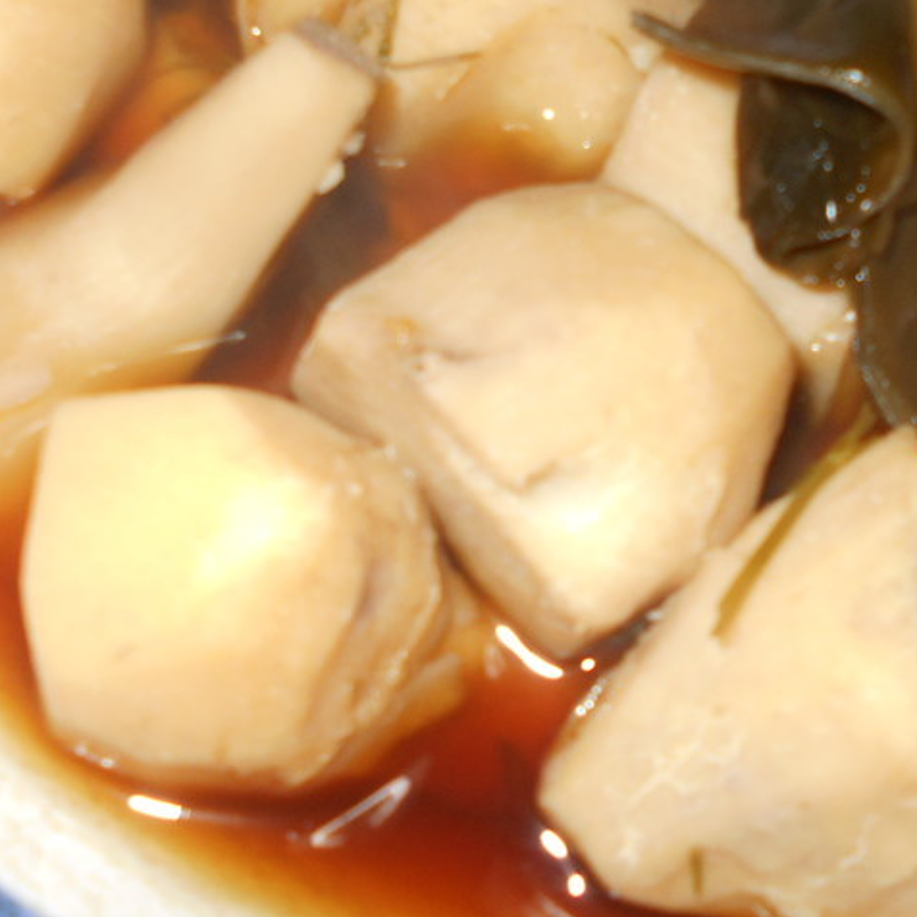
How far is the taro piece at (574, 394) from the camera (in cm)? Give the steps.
Edges: (405, 248), (703, 559)
Physical size ≈ 4.3 cm
Apparent size = √((703 - 405)² + (559 - 248)²) = 431 px
Focal length ≈ 1730 px
Depth = focal length · physical size / apparent size = 1730 · 4.3 / 431 = 17.3 cm
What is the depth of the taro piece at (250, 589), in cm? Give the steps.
Edges: (20, 600), (473, 600)
Physical size ≈ 4.3 cm
Apparent size = 473 - 20 = 453 px
Depth = focal length · physical size / apparent size = 1730 · 4.3 / 453 = 16.4 cm
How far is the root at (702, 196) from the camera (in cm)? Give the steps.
Edges: (632, 107), (853, 355)
Physical size ≈ 4.0 cm
Apparent size = √((853 - 632)² + (355 - 107)²) = 332 px
Depth = focal length · physical size / apparent size = 1730 · 4.0 / 332 = 20.8 cm
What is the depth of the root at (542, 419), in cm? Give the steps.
Edges: (425, 236), (718, 545)
Physical size ≈ 4.3 cm
Apparent size = √((718 - 425)² + (545 - 236)²) = 426 px
Depth = focal length · physical size / apparent size = 1730 · 4.3 / 426 = 17.5 cm
